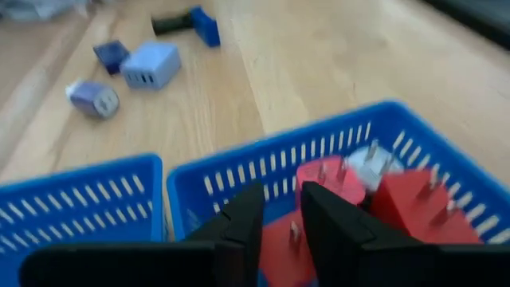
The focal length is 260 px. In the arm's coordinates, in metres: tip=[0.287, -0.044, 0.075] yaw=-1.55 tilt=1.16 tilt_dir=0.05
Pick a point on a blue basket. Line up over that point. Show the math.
Blue basket: at (91, 203)
Where the gripper would land: (282, 258)
Gap right in the image: about -0.122 m
Gap up in the image: about 0.028 m
Image right, in the arm's axes = (cos(yaw), sin(yaw)) = (cos(-1.55), sin(-1.55)) = (0.021, -1.000)
Image up, in the arm's axes = (-sin(yaw), cos(yaw)) = (1.000, 0.021)
Move = gap right * image right + gap up * image up = -0.122 * (0.021, -1.000) + 0.028 * (1.000, 0.021) = (0.025, 0.123) m
Target = tip + move = (0.287, -0.044) + (0.025, 0.123) = (0.312, 0.079) m
Length of the move = sqrt(0.025^2 + 0.123^2) = 0.126 m
Already lined up (within 0.02 m)? 0.126 >= 0.02, so no
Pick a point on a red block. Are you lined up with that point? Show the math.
Red block: at (409, 203)
Where the gripper would land: (282, 258)
Gap right in the image: about 0.060 m
Gap up in the image: about 0.001 m
Image right, in the arm's axes = (cos(yaw), sin(yaw)) = (cos(-1.55), sin(-1.55)) = (0.021, -1.000)
Image up, in the arm's axes = (-sin(yaw), cos(yaw)) = (1.000, 0.021)
Move = gap right * image right + gap up * image up = 0.060 * (0.021, -1.000) + 0.001 * (1.000, 0.021) = (0.002, -0.060) m
Target = tip + move = (0.287, -0.044) + (0.002, -0.060) = (0.289, -0.104) m
Length of the move = sqrt(0.002^2 + (-0.060)^2) = 0.060 m
Lined up (within 0.02 m)? 0.060 >= 0.02, so no
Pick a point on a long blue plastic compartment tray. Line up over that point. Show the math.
Long blue plastic compartment tray: at (199, 200)
Where the gripper would land: (282, 258)
Gap right in the image: about -0.047 m
Gap up in the image: about 0.021 m
Image right, in the arm's axes = (cos(yaw), sin(yaw)) = (cos(-1.55), sin(-1.55)) = (0.021, -1.000)
Image up, in the arm's axes = (-sin(yaw), cos(yaw)) = (1.000, 0.021)
Move = gap right * image right + gap up * image up = -0.047 * (0.021, -1.000) + 0.021 * (1.000, 0.021) = (0.020, 0.047) m
Target = tip + move = (0.287, -0.044) + (0.020, 0.047) = (0.307, 0.003) m
Length of the move = sqrt(0.020^2 + 0.047^2) = 0.051 m
Already lined up (within 0.02 m)? 0.051 >= 0.02, so no
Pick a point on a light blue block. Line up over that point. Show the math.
Light blue block: at (151, 66)
Where the gripper would land: (282, 258)
Gap right in the image: about -0.125 m
Gap up in the image: about 0.192 m
Image right, in the arm's axes = (cos(yaw), sin(yaw)) = (cos(-1.55), sin(-1.55)) = (0.021, -1.000)
Image up, in the arm's axes = (-sin(yaw), cos(yaw)) = (1.000, 0.021)
Move = gap right * image right + gap up * image up = -0.125 * (0.021, -1.000) + 0.192 * (1.000, 0.021) = (0.189, 0.129) m
Target = tip + move = (0.287, -0.044) + (0.189, 0.129) = (0.476, 0.085) m
Length of the move = sqrt(0.189^2 + 0.129^2) = 0.229 m
Already lined up (within 0.02 m)? 0.229 >= 0.02, so no
